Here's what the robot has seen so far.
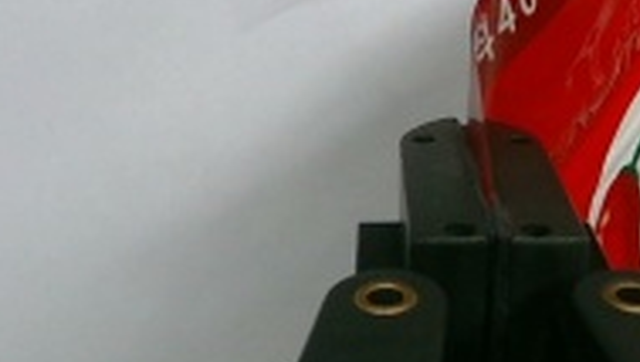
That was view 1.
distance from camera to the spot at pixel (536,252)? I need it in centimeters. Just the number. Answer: 8.4
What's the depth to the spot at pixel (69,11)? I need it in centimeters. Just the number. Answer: 20.7
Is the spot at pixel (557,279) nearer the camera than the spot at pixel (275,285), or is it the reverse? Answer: spot at pixel (557,279)
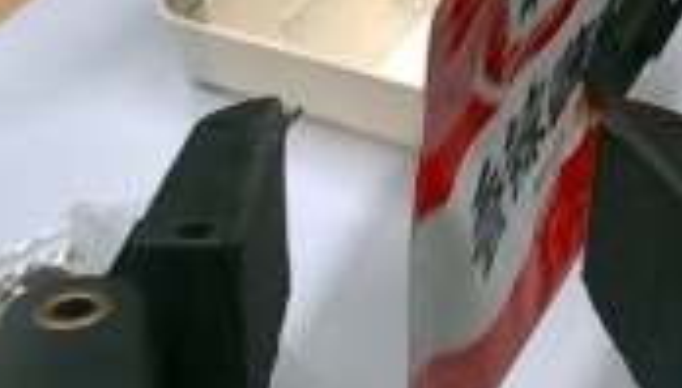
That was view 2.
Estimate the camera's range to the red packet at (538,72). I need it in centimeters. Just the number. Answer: 21.5
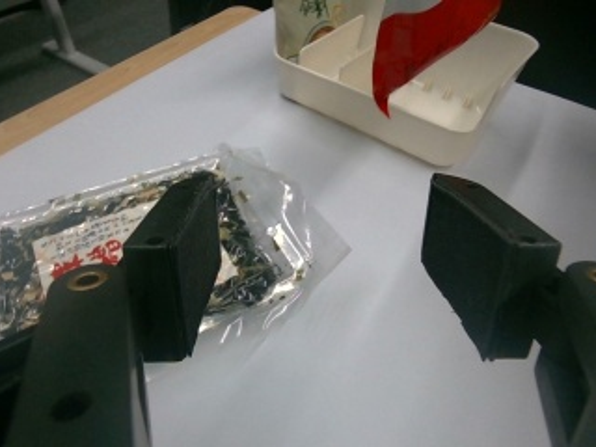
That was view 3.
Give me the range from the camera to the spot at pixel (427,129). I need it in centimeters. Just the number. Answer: 36.3
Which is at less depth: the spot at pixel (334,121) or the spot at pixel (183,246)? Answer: spot at pixel (183,246)
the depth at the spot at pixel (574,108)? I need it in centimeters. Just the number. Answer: 48.7
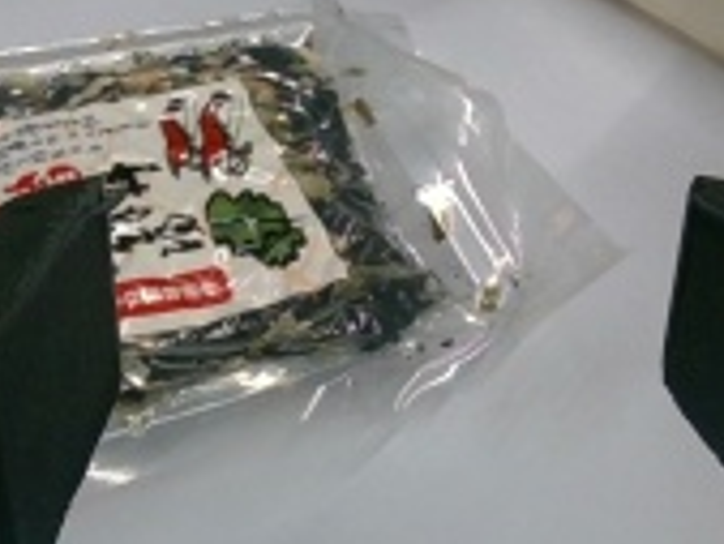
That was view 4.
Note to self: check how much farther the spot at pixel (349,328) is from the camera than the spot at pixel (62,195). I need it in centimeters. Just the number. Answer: 16.3
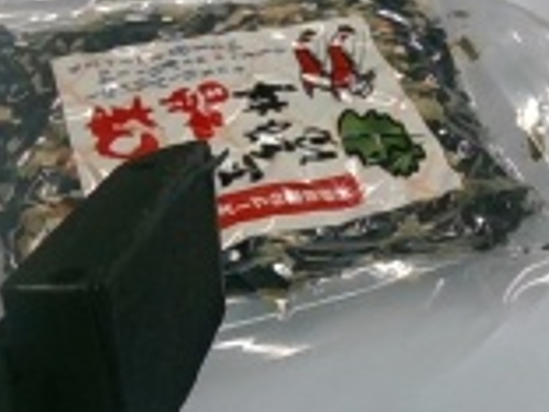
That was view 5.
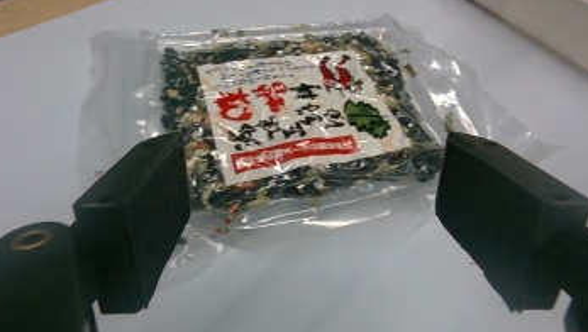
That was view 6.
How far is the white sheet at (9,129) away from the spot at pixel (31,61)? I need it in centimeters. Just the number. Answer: 6.2
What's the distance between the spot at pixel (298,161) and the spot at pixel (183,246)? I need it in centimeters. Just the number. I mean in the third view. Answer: 31.7
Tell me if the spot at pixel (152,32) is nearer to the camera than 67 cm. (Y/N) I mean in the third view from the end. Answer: Y
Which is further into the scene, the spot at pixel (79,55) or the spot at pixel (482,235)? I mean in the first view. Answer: spot at pixel (79,55)
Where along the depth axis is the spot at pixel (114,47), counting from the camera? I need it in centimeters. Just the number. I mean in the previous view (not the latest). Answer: 29.7
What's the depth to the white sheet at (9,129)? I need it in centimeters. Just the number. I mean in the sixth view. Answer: 22.3
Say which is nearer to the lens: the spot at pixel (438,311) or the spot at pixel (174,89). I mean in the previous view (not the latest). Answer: spot at pixel (438,311)
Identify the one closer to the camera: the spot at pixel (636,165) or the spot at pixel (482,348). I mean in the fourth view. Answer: spot at pixel (482,348)
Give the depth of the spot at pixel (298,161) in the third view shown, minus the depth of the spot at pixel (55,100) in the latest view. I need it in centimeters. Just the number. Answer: 14.9
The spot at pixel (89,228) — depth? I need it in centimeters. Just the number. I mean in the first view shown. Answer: 17.7
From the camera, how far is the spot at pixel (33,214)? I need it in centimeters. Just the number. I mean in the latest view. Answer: 19.5
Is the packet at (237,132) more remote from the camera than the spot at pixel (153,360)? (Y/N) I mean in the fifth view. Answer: Y
